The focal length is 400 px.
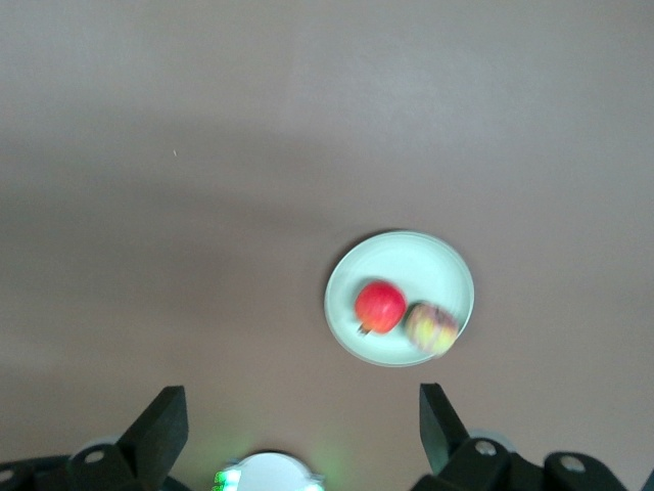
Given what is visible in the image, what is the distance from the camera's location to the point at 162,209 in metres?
0.610

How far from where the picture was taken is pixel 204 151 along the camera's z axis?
0.580 metres

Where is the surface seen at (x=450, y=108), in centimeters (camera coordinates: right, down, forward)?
(16.7, -19.1, 54.6)

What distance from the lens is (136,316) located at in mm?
672

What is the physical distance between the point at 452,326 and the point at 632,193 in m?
0.323

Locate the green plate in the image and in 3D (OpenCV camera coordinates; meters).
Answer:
(429, 264), at (0.156, 0.027, 0.615)

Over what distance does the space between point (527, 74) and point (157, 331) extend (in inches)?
27.35

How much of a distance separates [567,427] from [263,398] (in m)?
0.548

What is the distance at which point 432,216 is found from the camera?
0.595 metres

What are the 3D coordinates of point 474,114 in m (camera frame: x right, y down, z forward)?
(0.202, -0.185, 0.546)

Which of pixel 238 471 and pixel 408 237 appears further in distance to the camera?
pixel 238 471

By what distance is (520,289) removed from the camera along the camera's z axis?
0.624 meters

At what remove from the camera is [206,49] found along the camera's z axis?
1.762 feet

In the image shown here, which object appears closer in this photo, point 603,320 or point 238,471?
point 603,320

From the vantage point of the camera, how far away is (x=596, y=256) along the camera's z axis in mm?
600

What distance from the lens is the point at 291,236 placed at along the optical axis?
2.020ft

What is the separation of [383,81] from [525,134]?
21.3cm

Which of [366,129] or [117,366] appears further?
[117,366]
